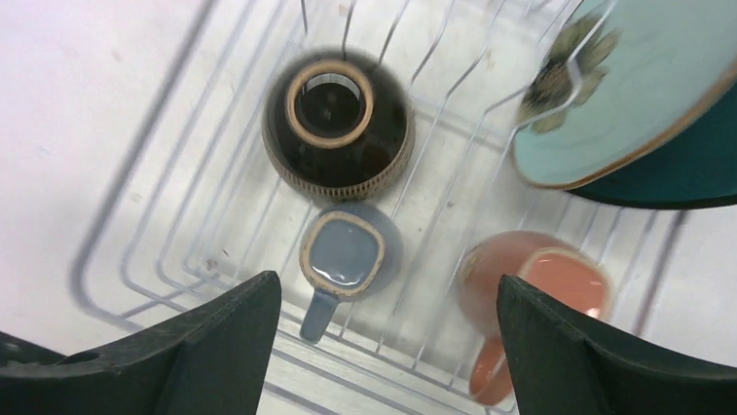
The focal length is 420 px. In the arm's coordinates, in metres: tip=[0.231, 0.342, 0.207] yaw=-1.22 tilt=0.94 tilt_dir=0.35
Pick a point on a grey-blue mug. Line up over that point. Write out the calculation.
Grey-blue mug: pixel (345, 253)
Spot straight below the gripper: (389, 273)
Offset right in the picture ≈ -0.025 m
Offset up in the picture ≈ 0.011 m
Picture right, in the arm's axes = (cos(yaw), sin(yaw)) = (cos(-1.22), sin(-1.22)) = (0.344, -0.939)
Picture up, in the arm's axes = (-sin(yaw), cos(yaw)) = (0.939, 0.344)
Move = offset right × picture right + offset up × picture up = -0.025 × (0.344, -0.939) + 0.011 × (0.939, 0.344) = (0.002, 0.027) m
New position = tip + move = (0.231, 0.342) + (0.002, 0.027) = (0.233, 0.369) m
Length of the move = √(0.002² + 0.027²) = 0.027 m
Already lined up (within 0.02 m)? 0.027 ≥ 0.02, so no
